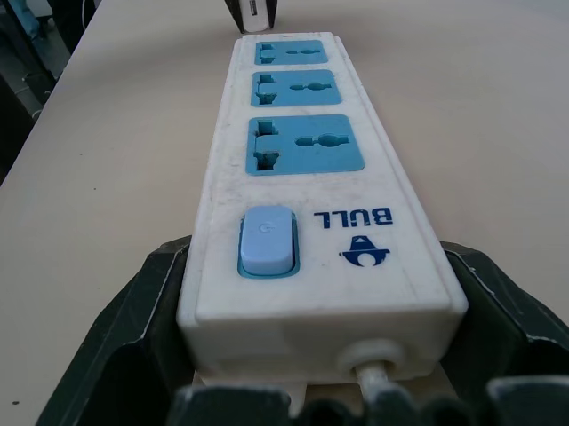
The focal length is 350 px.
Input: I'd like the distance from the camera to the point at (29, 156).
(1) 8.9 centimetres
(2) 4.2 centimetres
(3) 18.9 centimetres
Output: (3)
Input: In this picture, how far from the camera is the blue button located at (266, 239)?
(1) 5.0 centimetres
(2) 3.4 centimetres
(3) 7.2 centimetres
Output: (3)
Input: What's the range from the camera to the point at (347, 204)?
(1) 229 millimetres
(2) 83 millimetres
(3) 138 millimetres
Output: (2)
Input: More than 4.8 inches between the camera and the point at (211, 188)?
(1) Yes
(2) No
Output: (2)
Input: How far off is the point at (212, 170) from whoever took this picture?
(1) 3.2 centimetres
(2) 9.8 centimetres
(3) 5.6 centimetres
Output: (2)
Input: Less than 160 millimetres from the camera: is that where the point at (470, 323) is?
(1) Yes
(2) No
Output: (1)
